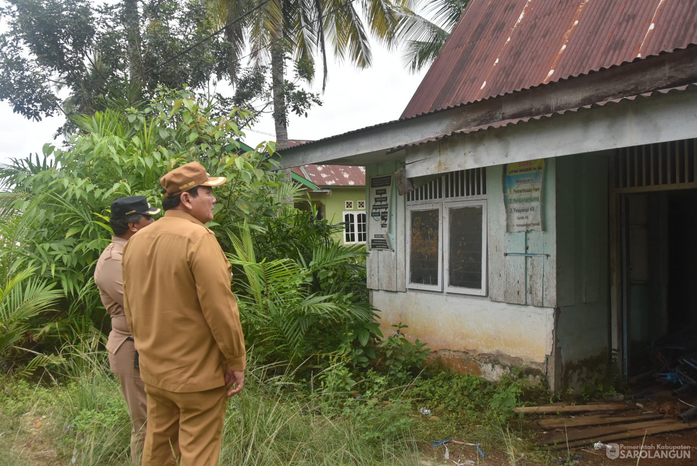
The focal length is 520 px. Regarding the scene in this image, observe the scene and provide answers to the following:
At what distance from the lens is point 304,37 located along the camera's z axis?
47.0 ft

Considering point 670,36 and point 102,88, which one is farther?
point 102,88

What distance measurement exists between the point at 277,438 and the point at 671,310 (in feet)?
17.3

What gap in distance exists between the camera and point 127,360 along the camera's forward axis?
10.3ft

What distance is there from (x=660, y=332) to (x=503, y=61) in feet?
12.0

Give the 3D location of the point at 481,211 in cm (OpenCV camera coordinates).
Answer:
(141, -23, 554)

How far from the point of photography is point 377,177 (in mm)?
6879

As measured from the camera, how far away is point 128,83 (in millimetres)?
7625

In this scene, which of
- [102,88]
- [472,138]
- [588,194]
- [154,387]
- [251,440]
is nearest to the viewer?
[154,387]

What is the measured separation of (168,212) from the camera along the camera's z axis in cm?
259

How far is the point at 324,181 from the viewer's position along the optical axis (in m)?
19.2

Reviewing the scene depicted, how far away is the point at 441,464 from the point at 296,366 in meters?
1.85

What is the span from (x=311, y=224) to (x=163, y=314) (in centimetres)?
503

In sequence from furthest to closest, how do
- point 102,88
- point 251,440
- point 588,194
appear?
point 102,88
point 588,194
point 251,440

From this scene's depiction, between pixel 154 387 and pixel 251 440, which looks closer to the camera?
pixel 154 387

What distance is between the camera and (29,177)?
5848 millimetres

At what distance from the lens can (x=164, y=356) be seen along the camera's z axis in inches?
95.9

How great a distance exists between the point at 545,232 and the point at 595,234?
2.52 feet

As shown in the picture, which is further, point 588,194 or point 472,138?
point 588,194

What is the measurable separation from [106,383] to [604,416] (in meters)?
4.32

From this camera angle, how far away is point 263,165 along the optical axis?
23.1 ft

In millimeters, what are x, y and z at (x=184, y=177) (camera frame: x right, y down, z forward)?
(-805, -270, 2568)

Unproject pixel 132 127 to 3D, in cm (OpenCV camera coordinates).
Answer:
(-280, -137, 679)
